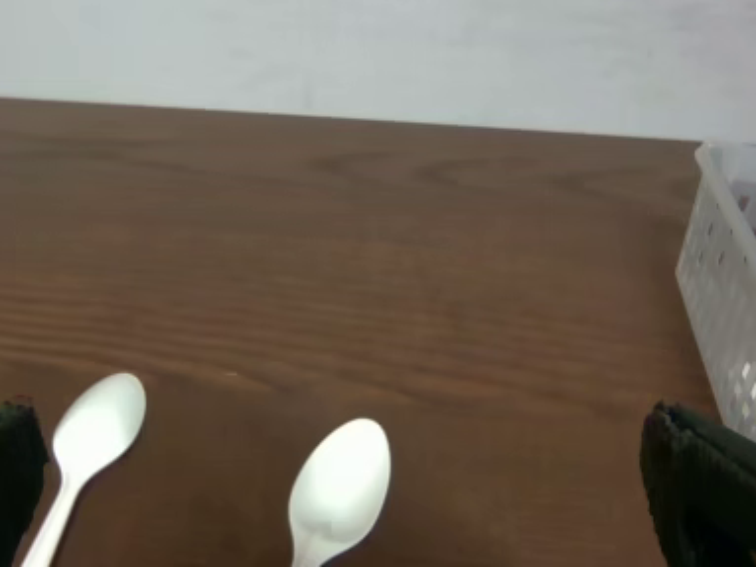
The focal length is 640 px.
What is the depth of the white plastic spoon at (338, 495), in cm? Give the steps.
Physical size ~ 3.7 cm
Edge pixels: (298, 475), (378, 515)
Size in the image = sqrt((378 - 298)**2 + (515 - 475)**2) = 89 px
Distance from the camera = focal length * physical size / size in the image = 640 * 3.7 / 89 = 26.6 cm
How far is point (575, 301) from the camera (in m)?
0.397
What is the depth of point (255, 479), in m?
0.280
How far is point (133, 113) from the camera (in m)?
0.611
